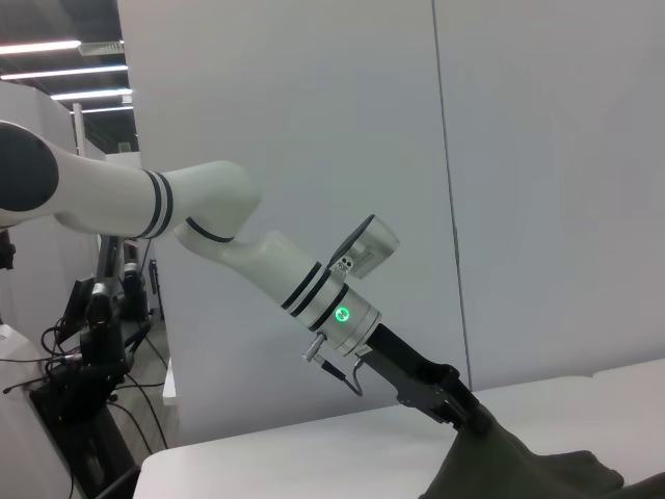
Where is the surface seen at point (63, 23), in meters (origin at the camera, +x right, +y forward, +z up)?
(-2.225, 5.152, 1.861)

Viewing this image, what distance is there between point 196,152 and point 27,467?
1261 millimetres

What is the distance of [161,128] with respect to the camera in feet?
2.61

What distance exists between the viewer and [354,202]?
847 mm

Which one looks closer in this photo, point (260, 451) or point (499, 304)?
point (260, 451)

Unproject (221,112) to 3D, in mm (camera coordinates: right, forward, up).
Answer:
(-149, 805, 179)

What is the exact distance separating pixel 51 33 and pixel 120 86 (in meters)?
0.69

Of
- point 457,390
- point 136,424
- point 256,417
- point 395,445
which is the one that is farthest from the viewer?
point 136,424

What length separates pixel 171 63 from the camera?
0.79m

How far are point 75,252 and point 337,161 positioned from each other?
3.13 metres

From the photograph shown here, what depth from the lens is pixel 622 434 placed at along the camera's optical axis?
661mm

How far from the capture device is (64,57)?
557.3 centimetres

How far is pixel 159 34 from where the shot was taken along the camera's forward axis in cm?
78.3

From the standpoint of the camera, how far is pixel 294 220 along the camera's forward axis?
83.8cm

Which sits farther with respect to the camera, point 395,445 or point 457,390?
point 395,445

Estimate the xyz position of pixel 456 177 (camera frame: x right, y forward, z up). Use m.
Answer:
(0.162, 0.866, 0.104)

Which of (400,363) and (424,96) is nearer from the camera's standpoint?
(400,363)

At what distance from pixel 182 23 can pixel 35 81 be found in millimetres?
5538

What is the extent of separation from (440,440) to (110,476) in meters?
1.45

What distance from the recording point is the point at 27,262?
3.16 meters

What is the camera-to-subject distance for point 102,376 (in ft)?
5.14

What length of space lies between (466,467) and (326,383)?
336mm

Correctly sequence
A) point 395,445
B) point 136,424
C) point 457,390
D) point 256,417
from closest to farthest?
point 457,390 < point 395,445 < point 256,417 < point 136,424
